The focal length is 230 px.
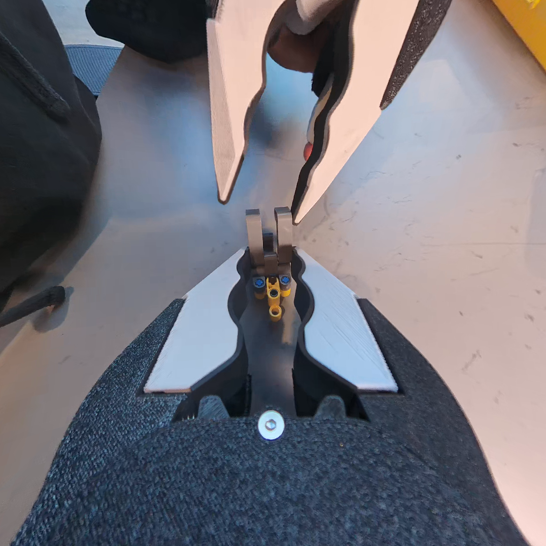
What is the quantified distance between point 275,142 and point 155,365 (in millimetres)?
190

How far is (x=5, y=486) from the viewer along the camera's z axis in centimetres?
12.4

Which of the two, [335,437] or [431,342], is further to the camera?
[431,342]

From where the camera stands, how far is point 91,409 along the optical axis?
0.058 m

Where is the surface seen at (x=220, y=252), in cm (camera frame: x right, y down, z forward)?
(-3.8, -1.4, 16.6)

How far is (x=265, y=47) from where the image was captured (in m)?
0.093

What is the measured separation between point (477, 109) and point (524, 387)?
0.730 feet

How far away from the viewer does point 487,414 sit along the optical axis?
0.436ft

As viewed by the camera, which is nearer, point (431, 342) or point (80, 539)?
point (80, 539)

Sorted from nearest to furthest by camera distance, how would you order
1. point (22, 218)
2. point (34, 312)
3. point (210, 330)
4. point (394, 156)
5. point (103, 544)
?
point (103, 544)
point (210, 330)
point (22, 218)
point (34, 312)
point (394, 156)

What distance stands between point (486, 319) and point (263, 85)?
7.22 inches

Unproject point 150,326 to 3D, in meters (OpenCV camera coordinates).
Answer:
(-0.042, 0.018, 0.081)

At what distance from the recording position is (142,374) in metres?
0.066

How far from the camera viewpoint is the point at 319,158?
0.358 feet

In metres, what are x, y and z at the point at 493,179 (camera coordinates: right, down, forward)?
(0.172, -0.073, 0.183)

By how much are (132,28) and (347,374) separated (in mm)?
337

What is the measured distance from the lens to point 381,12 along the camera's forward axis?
0.091 m

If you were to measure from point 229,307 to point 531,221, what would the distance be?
0.226 m

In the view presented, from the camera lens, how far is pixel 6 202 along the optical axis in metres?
0.126

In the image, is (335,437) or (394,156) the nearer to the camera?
(335,437)

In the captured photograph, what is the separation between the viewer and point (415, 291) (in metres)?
0.156

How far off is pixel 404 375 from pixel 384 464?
0.027 metres

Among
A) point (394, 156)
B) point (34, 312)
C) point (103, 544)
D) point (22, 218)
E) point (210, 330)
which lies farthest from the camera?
point (394, 156)
